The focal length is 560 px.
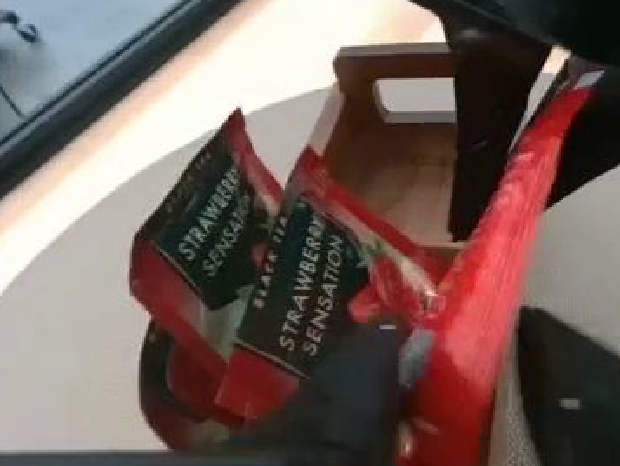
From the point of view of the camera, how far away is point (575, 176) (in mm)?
117

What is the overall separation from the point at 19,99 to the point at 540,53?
2.401m

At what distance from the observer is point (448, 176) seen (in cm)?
22.4

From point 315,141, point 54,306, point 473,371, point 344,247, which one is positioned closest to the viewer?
point 473,371

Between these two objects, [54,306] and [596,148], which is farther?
[54,306]

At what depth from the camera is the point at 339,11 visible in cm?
37.5

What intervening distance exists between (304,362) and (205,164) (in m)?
0.051

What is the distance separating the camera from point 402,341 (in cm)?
9.8

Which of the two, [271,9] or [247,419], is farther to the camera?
[271,9]

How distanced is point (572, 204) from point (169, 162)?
205mm

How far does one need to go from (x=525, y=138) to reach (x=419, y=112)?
122 mm

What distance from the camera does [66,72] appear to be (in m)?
2.246

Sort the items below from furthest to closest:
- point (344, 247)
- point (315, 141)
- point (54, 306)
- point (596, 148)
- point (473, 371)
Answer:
point (54, 306) > point (315, 141) > point (344, 247) > point (596, 148) > point (473, 371)

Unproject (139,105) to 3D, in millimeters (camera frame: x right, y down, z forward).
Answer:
(-101, -78, 362)

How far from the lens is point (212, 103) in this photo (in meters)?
0.341

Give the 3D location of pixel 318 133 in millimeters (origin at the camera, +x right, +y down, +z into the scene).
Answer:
(4, -37, 210)

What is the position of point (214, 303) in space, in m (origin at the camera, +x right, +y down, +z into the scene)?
(-0.019, 0.015, 0.122)

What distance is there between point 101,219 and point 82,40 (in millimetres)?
2366

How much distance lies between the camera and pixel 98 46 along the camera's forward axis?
2.314 meters

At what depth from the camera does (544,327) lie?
8.9 cm

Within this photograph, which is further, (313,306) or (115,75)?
(115,75)

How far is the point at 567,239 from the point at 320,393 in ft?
0.546

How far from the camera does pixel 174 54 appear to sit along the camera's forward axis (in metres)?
0.392
